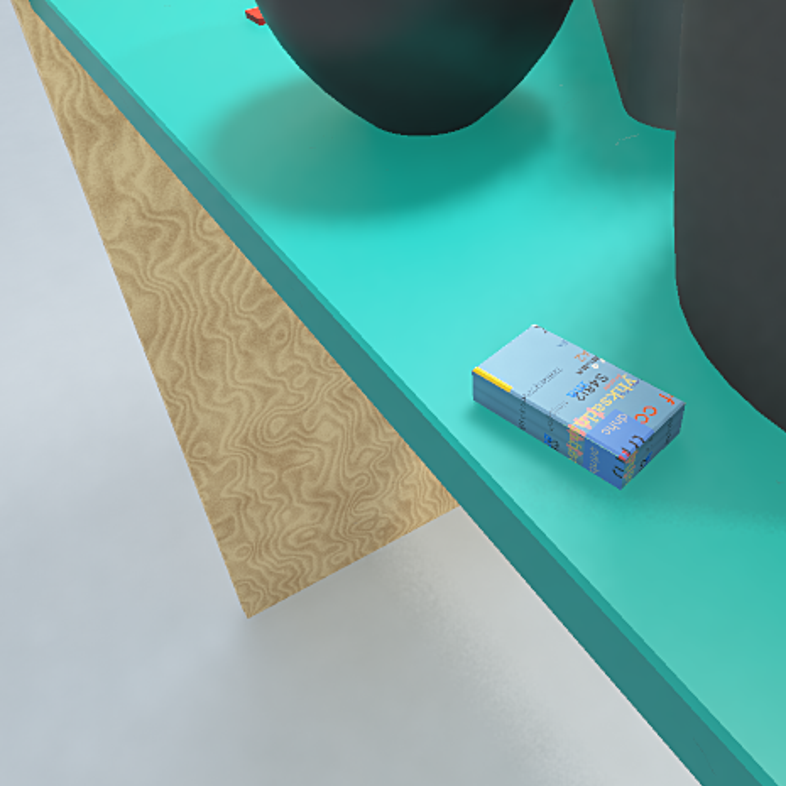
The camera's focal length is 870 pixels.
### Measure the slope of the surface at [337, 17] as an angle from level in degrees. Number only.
85

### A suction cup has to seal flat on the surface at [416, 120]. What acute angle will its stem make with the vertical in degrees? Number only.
47

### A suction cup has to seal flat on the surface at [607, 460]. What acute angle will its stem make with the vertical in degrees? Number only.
89

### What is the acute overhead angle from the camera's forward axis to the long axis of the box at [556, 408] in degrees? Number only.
39

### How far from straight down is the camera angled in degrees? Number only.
47

